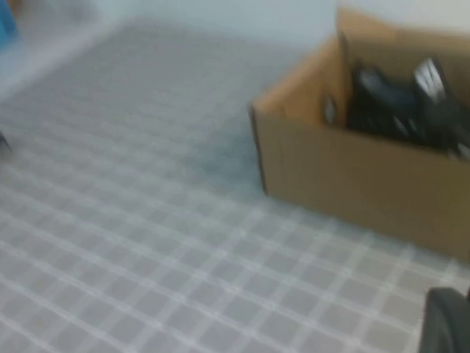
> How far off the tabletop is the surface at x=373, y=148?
about 4.0 inches
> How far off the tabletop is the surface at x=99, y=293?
about 0.0 inches
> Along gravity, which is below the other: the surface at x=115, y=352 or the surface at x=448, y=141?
the surface at x=115, y=352
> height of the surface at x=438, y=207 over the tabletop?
about 2.0 inches
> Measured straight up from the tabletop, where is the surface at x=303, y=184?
about 0.9 inches
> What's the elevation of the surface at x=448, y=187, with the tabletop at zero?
about 3.1 inches
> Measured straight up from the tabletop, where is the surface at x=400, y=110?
about 3.1 inches
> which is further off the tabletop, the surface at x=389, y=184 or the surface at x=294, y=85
the surface at x=294, y=85
